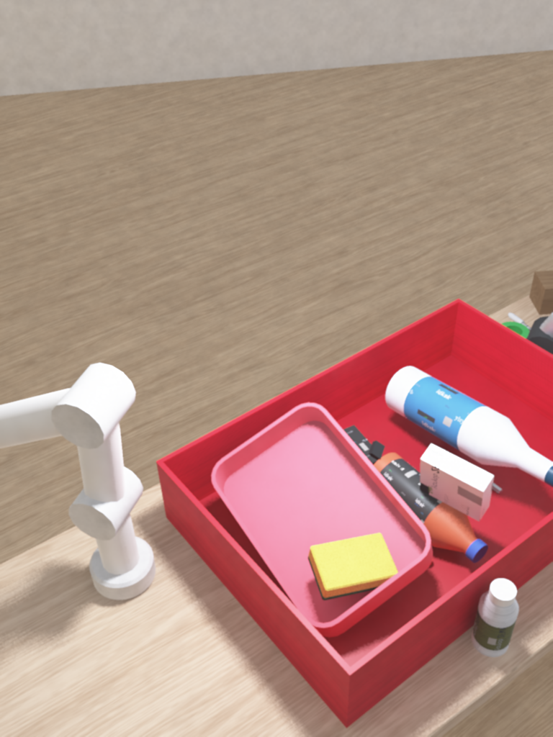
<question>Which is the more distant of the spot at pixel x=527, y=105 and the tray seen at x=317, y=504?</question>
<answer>It's the spot at pixel x=527, y=105.</answer>
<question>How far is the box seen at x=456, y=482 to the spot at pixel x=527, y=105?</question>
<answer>approx 3.352 metres</answer>
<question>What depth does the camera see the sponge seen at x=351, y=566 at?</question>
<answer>1.019 metres from the camera.</answer>
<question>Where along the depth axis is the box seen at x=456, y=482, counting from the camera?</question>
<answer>About 1.046 metres from the camera.</answer>
